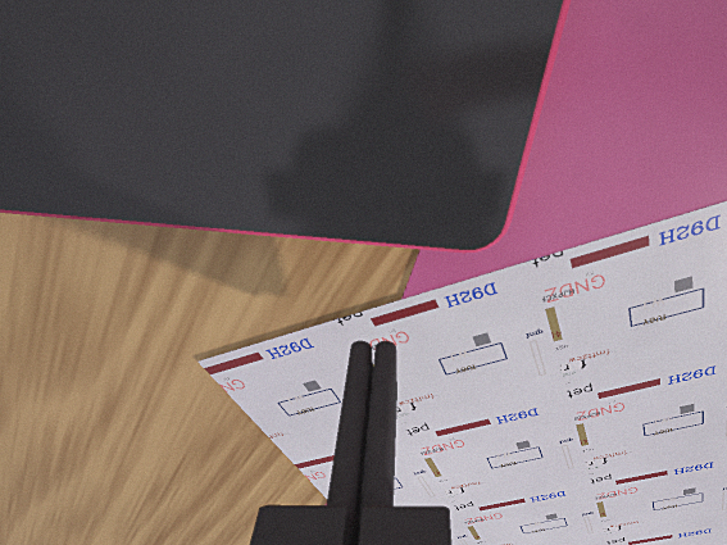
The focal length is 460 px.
To grab the spot at (481,87), do I steer left or right?
right
is the sheet of paper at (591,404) left of the jaws
No.
find the forward offset of the phone from the fingertips along the approach axis
(in m) Leave out the unit.
0.015
